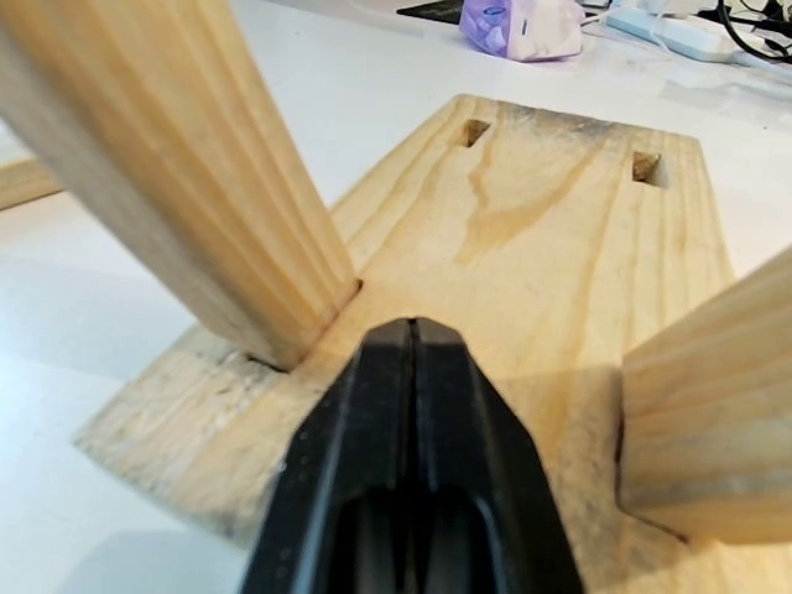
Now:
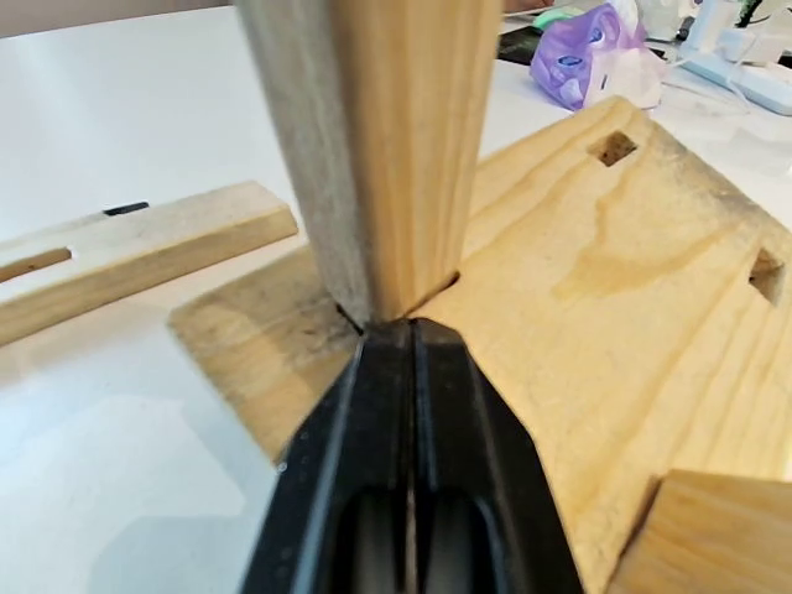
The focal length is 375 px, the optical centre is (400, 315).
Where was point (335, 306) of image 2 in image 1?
moved
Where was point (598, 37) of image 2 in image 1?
out of view
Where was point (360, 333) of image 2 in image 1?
moved
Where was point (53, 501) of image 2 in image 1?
out of view
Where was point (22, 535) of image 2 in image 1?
out of view
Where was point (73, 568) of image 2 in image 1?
out of view
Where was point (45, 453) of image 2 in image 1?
out of view
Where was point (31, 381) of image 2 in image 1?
out of view
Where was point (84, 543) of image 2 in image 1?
out of view
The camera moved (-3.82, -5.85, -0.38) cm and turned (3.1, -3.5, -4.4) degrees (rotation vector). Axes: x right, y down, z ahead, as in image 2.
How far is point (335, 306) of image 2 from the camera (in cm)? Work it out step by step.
Match in image 1: it moved, so can't triangulate
Depth: about 10.6 cm
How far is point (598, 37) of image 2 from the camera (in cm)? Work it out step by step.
Match in image 1: out of view, so can't triangulate
Depth: about 37.9 cm
